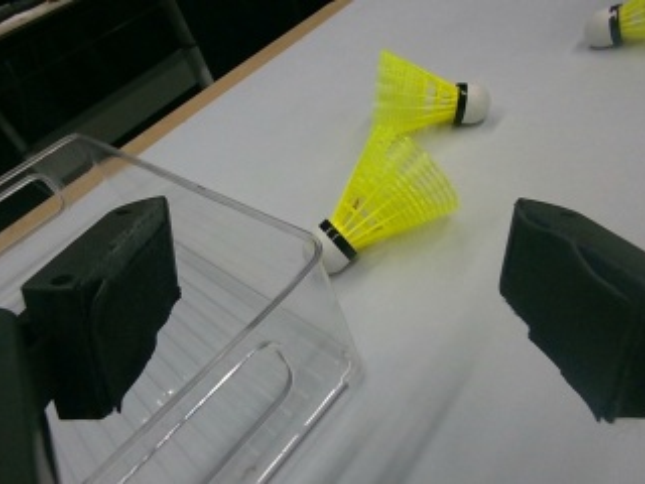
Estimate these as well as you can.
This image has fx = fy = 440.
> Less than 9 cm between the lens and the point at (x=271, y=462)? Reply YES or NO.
NO
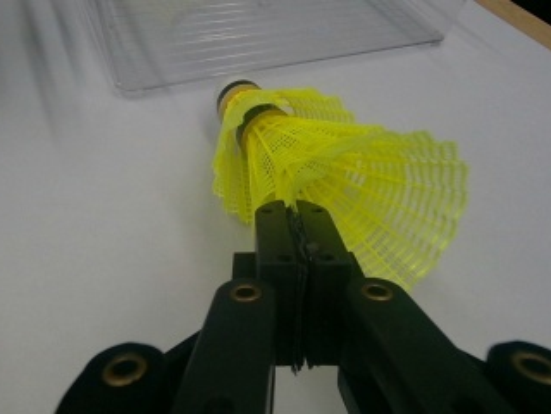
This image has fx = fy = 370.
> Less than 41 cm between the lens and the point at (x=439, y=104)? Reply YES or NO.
YES
